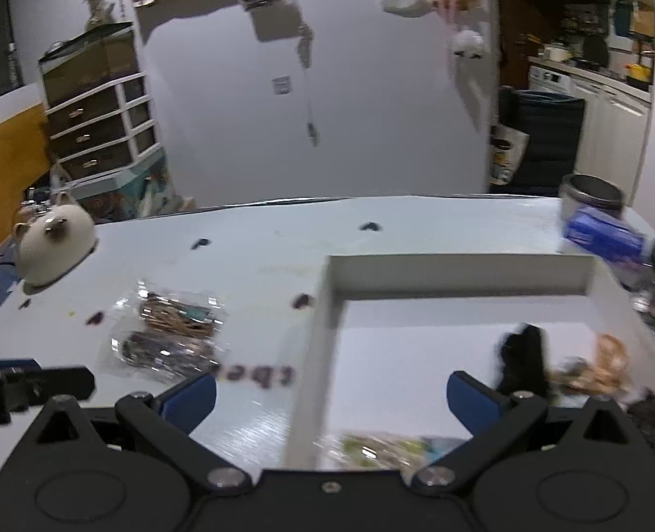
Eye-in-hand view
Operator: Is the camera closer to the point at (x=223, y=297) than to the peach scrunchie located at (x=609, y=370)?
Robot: no
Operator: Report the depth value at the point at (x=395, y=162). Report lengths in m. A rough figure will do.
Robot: 1.16 meters
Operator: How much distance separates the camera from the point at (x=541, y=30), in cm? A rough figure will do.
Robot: 228 centimeters
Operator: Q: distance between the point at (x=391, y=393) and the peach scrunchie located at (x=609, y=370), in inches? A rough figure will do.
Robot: 8 inches
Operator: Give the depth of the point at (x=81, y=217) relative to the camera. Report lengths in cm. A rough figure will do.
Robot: 54 centimeters
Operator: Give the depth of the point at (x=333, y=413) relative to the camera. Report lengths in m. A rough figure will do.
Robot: 0.28 meters
